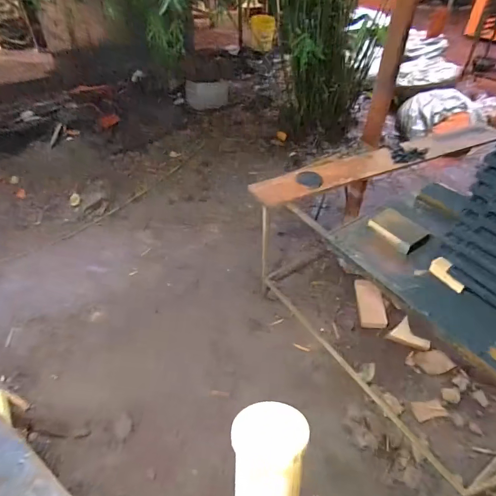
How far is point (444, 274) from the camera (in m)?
0.983
